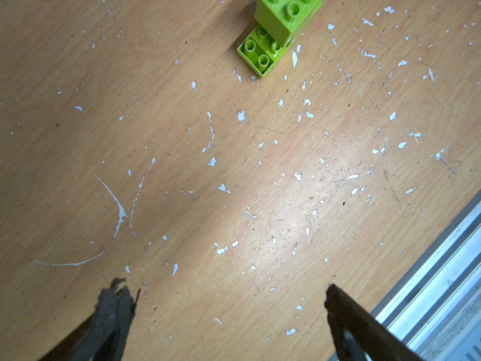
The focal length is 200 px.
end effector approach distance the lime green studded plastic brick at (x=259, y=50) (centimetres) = 15
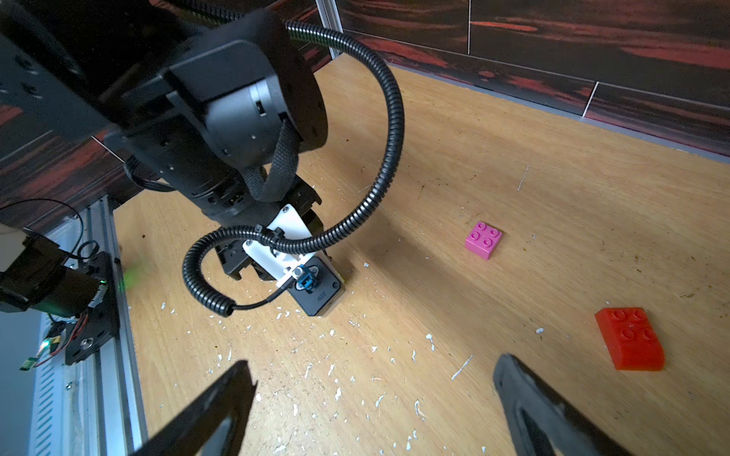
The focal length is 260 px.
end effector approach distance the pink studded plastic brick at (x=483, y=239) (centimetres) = 21
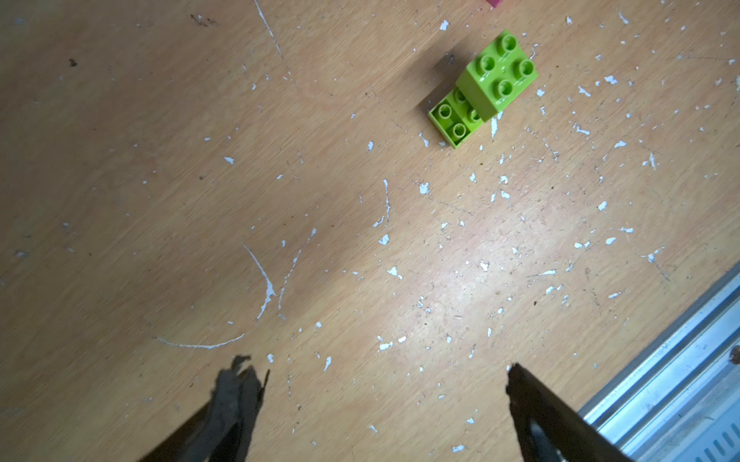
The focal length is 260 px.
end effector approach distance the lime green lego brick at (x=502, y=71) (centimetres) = 11
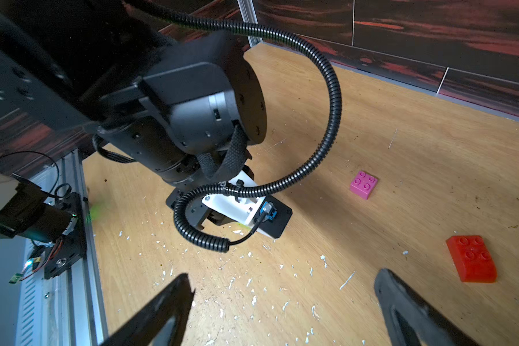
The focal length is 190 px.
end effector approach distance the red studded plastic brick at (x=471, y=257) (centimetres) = 10
